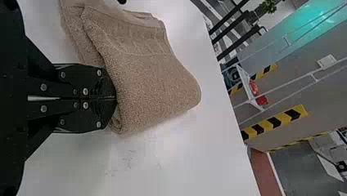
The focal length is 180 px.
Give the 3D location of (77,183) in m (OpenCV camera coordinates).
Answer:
(-0.091, 0.079, 0.161)

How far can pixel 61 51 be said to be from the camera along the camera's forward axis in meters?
0.215

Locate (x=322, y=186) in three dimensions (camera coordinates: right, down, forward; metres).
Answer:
(3.173, 1.938, 3.819)

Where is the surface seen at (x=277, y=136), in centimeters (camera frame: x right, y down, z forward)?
(119.7, 45.7, 207.9)

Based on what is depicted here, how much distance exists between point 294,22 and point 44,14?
2.577 meters

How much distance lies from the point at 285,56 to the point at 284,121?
76.9 cm

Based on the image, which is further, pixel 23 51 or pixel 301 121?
pixel 301 121

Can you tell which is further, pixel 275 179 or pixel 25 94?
pixel 275 179

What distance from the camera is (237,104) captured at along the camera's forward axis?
2.289 metres

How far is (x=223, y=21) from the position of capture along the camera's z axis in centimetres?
193.5

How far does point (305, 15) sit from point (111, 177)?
8.638ft

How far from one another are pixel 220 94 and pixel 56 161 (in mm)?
387

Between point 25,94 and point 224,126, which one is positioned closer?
point 25,94

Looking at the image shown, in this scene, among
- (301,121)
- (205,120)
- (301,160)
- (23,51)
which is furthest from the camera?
(301,160)

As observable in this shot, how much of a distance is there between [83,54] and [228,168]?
0.989ft

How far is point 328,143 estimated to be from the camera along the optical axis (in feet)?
17.510

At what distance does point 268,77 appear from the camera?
6.892ft

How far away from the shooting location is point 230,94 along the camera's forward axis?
242.6 cm

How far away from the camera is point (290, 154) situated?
11.339 ft

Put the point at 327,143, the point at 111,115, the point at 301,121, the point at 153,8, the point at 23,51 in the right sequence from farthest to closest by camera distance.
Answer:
the point at 327,143 → the point at 301,121 → the point at 153,8 → the point at 111,115 → the point at 23,51

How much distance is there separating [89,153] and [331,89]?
2.039 m

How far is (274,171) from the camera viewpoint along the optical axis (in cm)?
252.3

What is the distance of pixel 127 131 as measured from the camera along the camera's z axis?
8.33 inches
